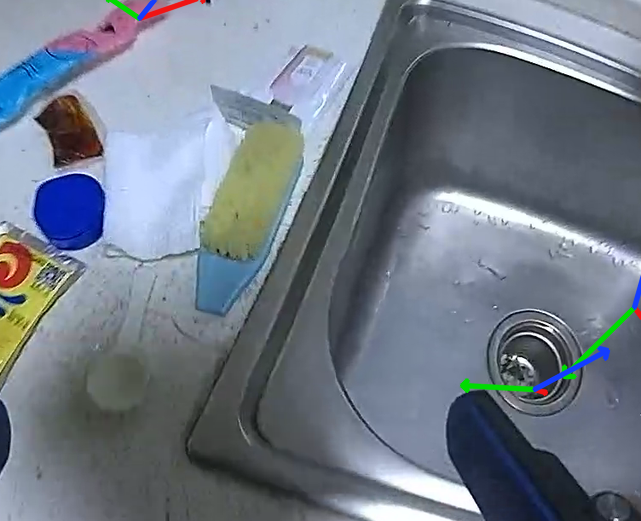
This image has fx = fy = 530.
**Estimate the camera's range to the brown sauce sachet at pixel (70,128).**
Approximately 31.0 cm

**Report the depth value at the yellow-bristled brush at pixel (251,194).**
Approximately 27.0 cm

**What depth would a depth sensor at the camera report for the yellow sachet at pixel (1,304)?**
Approximately 24.6 cm

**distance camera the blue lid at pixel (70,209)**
Approximately 26.6 cm

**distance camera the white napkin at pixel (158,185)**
Approximately 29.3 cm

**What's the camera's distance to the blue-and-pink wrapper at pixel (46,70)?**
Approximately 32.3 cm

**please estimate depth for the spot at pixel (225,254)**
Approximately 26.1 cm

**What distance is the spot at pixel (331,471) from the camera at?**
Approximately 22.2 cm

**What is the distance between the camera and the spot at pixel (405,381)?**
Approximately 45.0 cm

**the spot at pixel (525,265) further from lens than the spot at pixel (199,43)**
Yes

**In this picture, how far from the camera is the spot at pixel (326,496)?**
Approximately 21.5 cm

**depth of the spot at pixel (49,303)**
Approximately 25.1 cm

